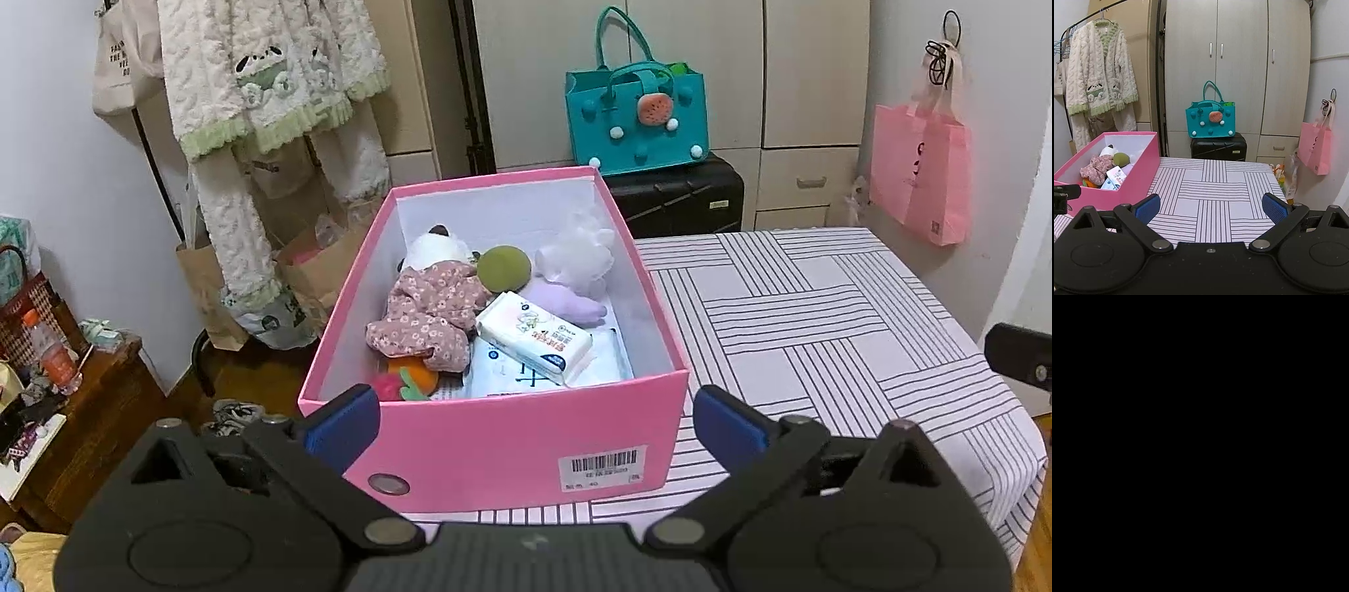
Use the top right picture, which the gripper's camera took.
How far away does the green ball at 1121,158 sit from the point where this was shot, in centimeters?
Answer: Around 44.8 centimetres
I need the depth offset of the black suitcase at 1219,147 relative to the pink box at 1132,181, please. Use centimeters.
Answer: Around 72.4 centimetres
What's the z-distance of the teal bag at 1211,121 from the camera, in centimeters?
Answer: Around 103.2 centimetres
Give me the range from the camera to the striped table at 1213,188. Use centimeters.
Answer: Around 44.4 centimetres
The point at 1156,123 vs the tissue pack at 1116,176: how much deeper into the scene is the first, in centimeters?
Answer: Around 104.3 centimetres
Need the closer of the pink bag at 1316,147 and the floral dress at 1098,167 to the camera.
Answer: The floral dress
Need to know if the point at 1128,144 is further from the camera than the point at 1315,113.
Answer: No
